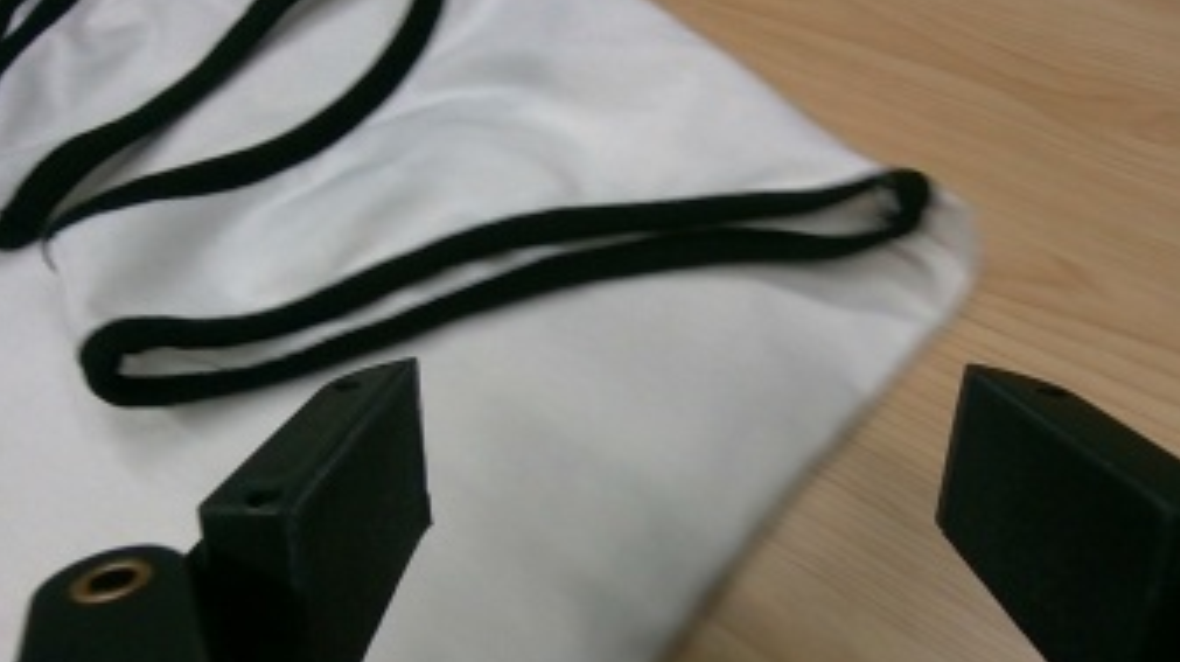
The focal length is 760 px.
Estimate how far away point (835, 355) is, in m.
0.16
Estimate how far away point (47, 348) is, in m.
0.17
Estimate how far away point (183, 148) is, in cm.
20.1
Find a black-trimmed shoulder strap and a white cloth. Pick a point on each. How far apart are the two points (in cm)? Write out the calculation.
Black-trimmed shoulder strap: at (688, 232), depth ≈ 17.4 cm
White cloth: at (642, 401), depth ≈ 15.6 cm
Difference in the image plane ≈ 3.9 cm
Depth difference = 17.4 − 15.6 = 1.8 cm
Distance = √(difference in the image plane² + depth difference²) = √(3.9² + 1.8²) = 4.3 cm
